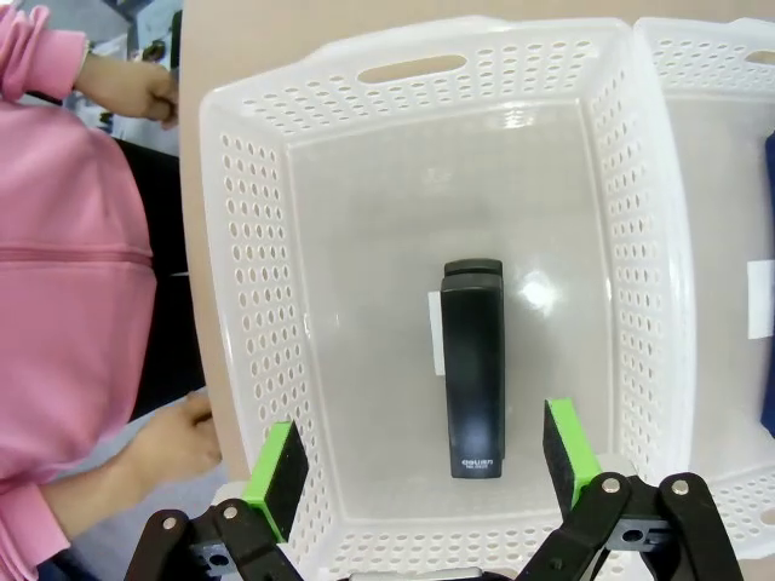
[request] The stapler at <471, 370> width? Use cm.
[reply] 2.8
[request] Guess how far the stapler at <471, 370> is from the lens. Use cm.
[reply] 20.3
